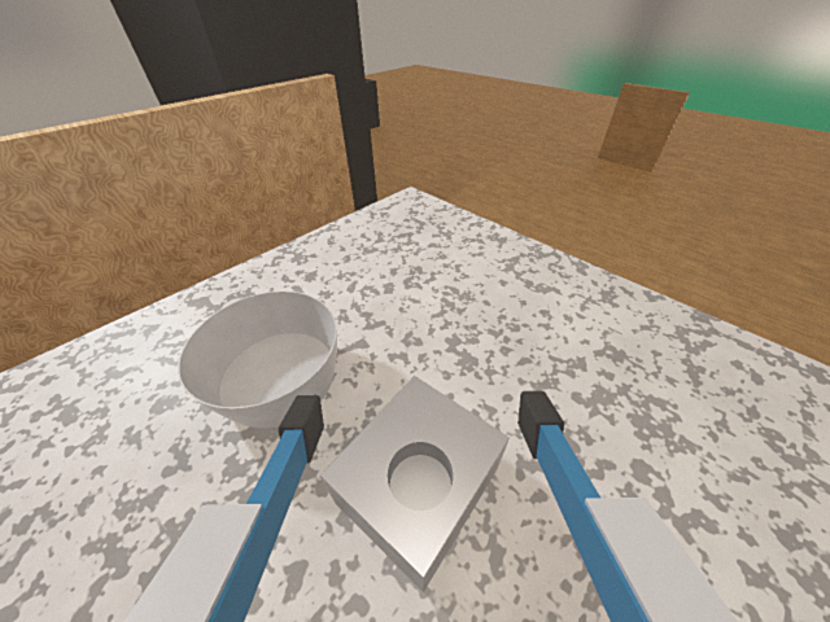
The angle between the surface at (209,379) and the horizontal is 75°.
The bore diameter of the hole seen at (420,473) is 1.4in.
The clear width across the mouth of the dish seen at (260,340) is 4.3in.
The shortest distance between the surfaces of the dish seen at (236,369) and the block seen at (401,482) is 2.1in.
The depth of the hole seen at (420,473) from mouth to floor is 0.7in.
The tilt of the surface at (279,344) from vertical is 90°.
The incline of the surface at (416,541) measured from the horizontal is 0°.
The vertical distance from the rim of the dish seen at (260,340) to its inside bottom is 1.7in.
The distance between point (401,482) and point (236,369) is 6.9in.
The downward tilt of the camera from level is 45°.
